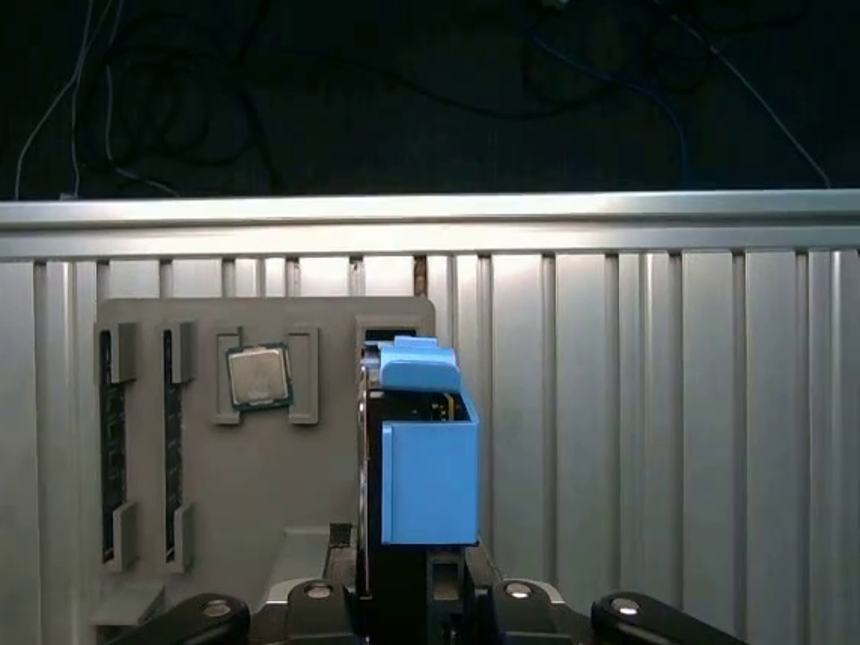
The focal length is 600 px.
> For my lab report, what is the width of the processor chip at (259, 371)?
1.3 in
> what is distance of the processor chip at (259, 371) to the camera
13.8 in
